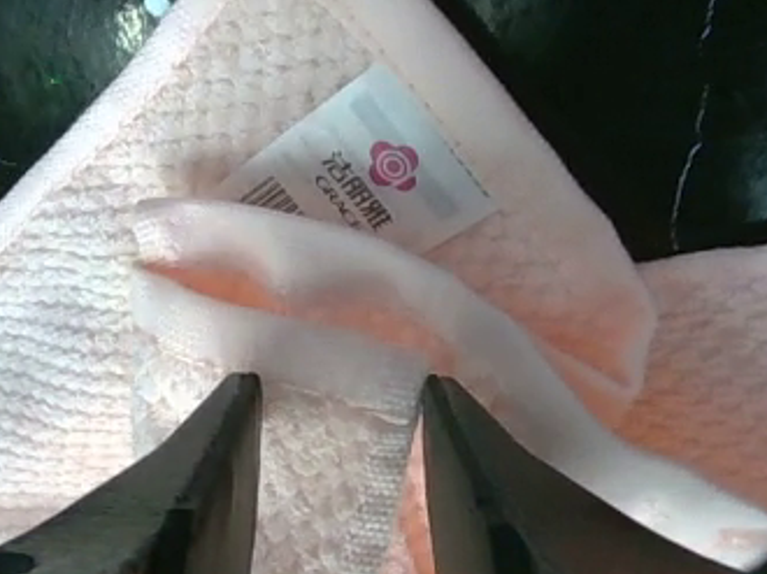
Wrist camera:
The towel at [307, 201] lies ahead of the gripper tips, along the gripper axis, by 2.6 centimeters.
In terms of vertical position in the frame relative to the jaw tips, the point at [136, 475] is further down.
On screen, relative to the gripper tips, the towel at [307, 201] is higher.
